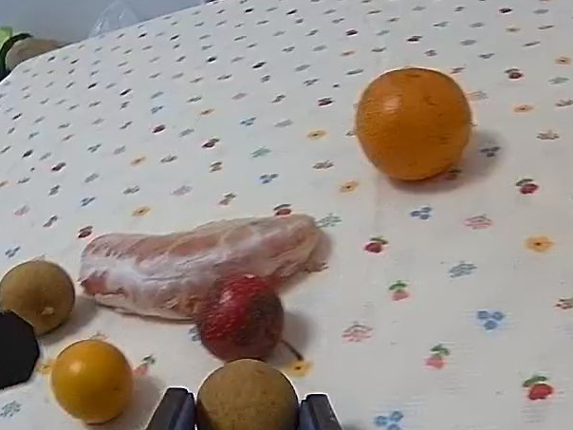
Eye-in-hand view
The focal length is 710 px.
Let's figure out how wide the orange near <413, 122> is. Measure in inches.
1.6
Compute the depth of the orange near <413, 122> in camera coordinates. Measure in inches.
9.0
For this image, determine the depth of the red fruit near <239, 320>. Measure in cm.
19.0
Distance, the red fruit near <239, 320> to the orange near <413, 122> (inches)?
3.6
